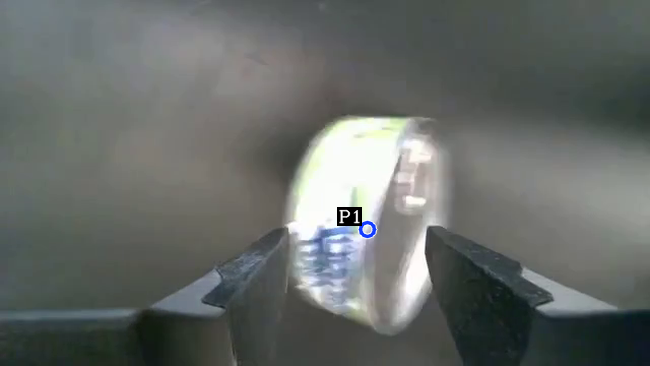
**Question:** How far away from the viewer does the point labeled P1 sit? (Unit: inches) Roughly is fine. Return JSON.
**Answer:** {"result_in": 5}

